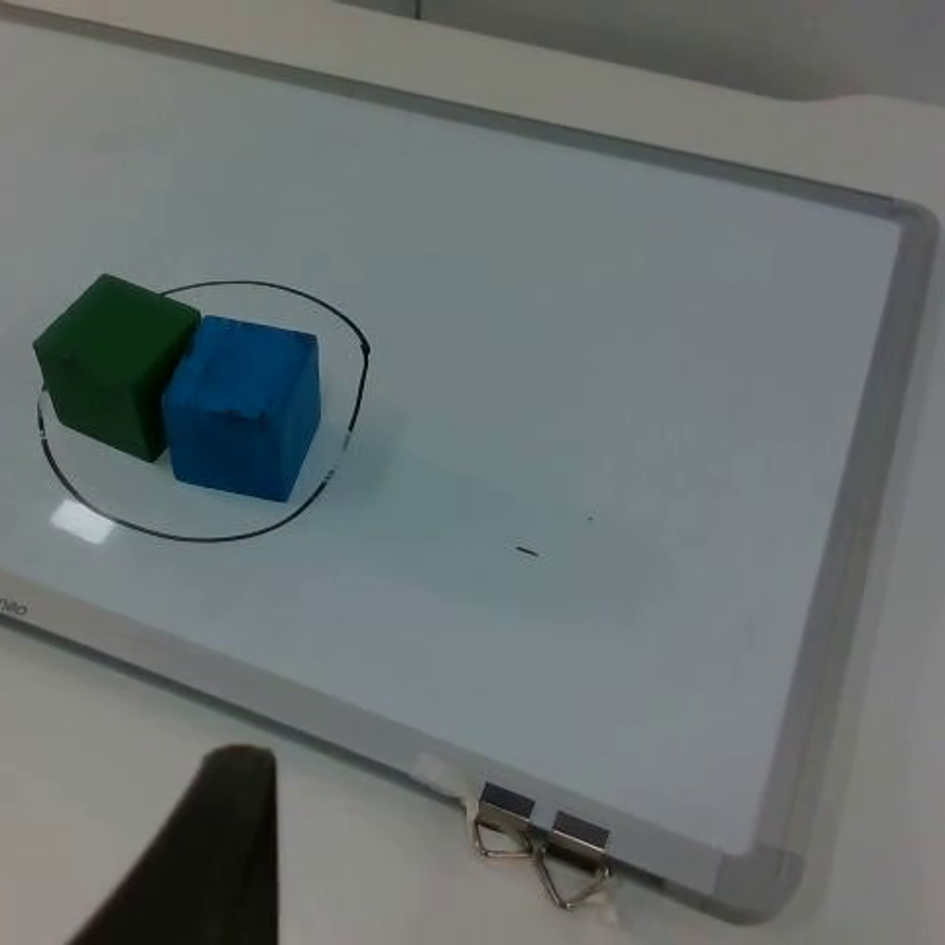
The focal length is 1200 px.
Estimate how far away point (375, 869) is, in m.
0.39
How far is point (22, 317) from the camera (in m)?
0.56
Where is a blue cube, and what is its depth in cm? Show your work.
Position in the image: (247, 408)
Edge pixels: (224, 491), (258, 323)
Size in the image = √((258 − 224)² + (491 − 323)²) = 171 px
True size ≈ 6.9 cm
Depth = focal length × true size / size in the image = 1200 × 6.9 / 171 = 48.4 cm
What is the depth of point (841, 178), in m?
0.63
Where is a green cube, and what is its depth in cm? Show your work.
Position in the image: (111, 363)
Edge pixels: (84, 433), (140, 288)
Size in the image = √((140 − 84)² + (433 − 288)²) = 155 px
True size ≈ 6.5 cm
Depth = focal length × true size / size in the image = 1200 × 6.5 / 155 = 50.3 cm
